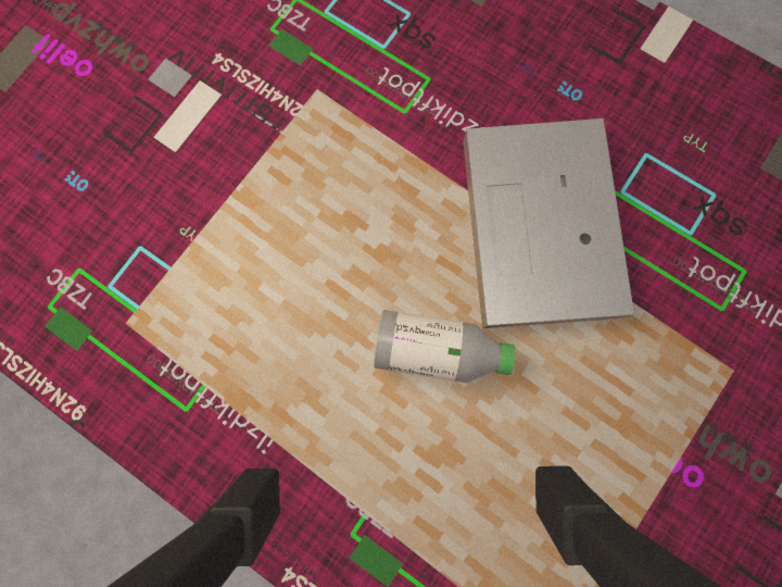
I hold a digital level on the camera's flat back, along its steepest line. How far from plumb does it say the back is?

~80 deg

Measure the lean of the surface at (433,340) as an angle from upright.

~82 deg

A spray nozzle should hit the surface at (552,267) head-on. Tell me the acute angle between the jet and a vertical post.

~0 deg

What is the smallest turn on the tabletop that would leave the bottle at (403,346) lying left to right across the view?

~9 deg

